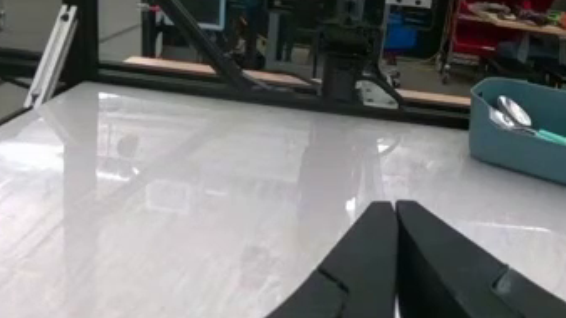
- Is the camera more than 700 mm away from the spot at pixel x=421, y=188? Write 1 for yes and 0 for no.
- 0
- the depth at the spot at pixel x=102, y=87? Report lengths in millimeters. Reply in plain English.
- The camera sees the spot at pixel x=102, y=87 at a depth of 741 mm.
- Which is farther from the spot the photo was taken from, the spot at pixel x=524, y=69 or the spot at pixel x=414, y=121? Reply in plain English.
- Between the spot at pixel x=524, y=69 and the spot at pixel x=414, y=121, the object deeper in the scene is the spot at pixel x=524, y=69.
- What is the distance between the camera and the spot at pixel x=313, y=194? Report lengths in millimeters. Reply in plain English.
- The spot at pixel x=313, y=194 is at a depth of 498 mm.
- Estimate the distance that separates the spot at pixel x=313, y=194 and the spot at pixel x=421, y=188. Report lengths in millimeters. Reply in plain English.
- The vector from the spot at pixel x=313, y=194 to the spot at pixel x=421, y=188 has a length of 115 mm.
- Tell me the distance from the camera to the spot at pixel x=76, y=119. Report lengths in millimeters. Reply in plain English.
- The spot at pixel x=76, y=119 appears at a camera distance of 620 mm.
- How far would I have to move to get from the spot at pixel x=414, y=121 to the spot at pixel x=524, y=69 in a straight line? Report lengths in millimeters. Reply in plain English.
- The distance separating the spot at pixel x=414, y=121 and the spot at pixel x=524, y=69 is roughly 2504 mm.
